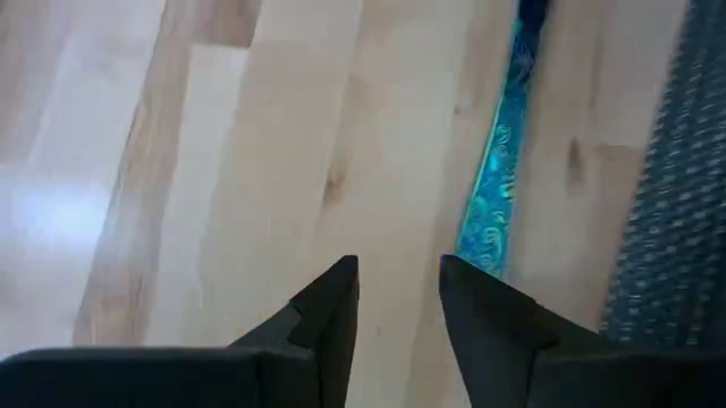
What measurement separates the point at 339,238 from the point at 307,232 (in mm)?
13

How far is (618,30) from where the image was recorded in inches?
5.71

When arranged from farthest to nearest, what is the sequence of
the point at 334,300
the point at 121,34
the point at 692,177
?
the point at 121,34 > the point at 692,177 > the point at 334,300

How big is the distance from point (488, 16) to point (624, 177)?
84 mm

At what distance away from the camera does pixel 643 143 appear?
13.7 cm

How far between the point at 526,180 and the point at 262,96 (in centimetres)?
11.4

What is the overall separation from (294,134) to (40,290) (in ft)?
0.421

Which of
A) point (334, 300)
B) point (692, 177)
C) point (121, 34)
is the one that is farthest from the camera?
point (121, 34)

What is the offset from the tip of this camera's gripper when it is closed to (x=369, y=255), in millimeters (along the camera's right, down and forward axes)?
(-9, -1, 34)

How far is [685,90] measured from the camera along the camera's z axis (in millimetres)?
138

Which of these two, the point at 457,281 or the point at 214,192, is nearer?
the point at 457,281

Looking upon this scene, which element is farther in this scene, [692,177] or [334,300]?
[692,177]

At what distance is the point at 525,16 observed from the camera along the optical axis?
0.150 m

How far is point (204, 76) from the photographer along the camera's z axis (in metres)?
0.163

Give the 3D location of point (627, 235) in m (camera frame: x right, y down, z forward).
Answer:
(0.096, 0.010, 0.133)

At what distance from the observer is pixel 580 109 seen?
0.142 meters

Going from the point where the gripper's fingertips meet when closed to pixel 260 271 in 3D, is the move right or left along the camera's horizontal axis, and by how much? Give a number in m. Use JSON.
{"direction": "left", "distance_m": 0.052}

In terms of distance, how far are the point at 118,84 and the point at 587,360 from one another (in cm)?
20.2

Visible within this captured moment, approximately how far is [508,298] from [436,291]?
0.063m

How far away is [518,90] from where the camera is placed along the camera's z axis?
5.75 inches

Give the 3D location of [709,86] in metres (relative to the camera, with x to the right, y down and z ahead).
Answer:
(0.130, -0.046, 0.138)

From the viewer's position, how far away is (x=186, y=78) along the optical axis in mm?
164

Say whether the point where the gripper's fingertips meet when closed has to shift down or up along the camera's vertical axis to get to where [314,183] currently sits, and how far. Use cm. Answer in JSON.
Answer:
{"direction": "up", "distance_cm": 2.9}

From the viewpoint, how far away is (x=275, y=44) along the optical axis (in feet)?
0.530

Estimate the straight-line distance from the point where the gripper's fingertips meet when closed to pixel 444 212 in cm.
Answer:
4.2

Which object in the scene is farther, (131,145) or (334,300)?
(131,145)

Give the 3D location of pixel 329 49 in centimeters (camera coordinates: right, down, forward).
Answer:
(-1.6, -6.9, 15.8)
